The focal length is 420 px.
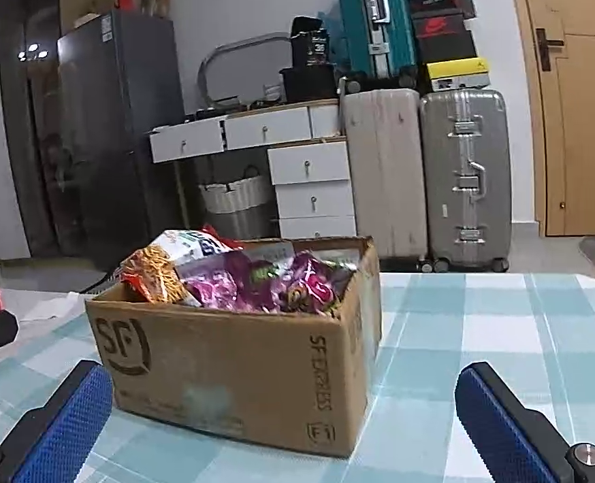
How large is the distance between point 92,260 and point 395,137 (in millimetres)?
1885

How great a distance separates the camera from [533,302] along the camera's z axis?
406 mm

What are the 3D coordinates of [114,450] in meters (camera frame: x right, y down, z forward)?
(-0.134, 0.153, 0.259)

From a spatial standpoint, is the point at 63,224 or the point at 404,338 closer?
the point at 404,338

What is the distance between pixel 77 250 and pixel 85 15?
1.507 m

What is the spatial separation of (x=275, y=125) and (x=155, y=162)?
2.108ft

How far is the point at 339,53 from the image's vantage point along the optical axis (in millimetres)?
1770

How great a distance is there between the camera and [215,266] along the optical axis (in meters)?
0.304

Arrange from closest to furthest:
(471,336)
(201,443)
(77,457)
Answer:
(77,457)
(201,443)
(471,336)

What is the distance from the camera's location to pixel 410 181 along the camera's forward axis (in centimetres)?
168.5

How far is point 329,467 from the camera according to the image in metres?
0.234

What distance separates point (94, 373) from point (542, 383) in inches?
12.28

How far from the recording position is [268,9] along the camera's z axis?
2.059 m

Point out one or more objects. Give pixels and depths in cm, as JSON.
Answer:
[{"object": "box", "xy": [237, 364], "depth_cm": 24.4}]

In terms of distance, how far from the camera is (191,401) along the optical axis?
0.879ft

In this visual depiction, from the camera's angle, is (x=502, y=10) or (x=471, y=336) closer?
(x=471, y=336)

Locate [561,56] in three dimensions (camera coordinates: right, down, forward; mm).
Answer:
(1362, -952, 1686)

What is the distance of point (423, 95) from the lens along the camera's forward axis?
162.7cm
